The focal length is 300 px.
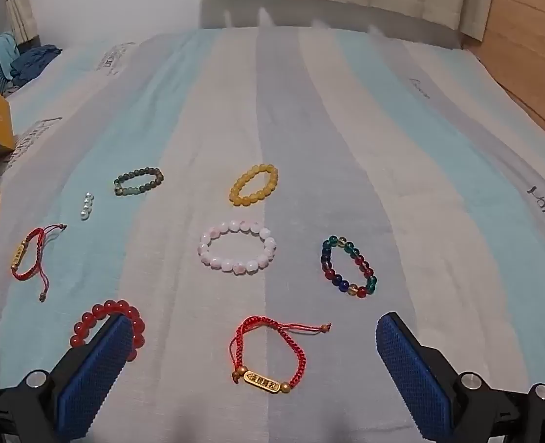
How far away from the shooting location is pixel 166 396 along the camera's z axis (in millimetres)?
198

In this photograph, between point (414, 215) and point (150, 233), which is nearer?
point (150, 233)

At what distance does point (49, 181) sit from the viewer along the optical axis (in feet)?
1.24

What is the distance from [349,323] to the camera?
10.00 inches

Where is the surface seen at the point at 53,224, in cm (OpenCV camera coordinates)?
(-28.0, 0.1, 31.2)

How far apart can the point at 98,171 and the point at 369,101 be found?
0.57 m

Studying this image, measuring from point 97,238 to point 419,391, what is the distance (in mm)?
340

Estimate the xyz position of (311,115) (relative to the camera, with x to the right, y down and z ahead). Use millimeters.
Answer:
(75, -200, 543)

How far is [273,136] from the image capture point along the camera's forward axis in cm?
47.1

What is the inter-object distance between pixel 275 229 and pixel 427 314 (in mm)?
183

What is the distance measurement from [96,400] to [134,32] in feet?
4.62

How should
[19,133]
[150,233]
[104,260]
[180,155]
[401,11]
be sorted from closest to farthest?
[104,260] → [150,233] → [180,155] → [19,133] → [401,11]

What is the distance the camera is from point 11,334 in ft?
0.68

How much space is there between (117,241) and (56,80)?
0.93 m

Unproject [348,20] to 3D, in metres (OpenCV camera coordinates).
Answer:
(0.340, -0.874, 1.068)

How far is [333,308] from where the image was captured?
26.4cm

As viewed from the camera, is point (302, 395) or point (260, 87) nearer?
point (302, 395)

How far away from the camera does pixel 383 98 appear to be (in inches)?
25.72

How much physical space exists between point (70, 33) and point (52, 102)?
67.1 centimetres

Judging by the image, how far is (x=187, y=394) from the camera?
0.661ft

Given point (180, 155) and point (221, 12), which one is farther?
point (221, 12)

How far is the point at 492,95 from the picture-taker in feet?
2.57

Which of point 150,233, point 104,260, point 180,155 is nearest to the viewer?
point 104,260
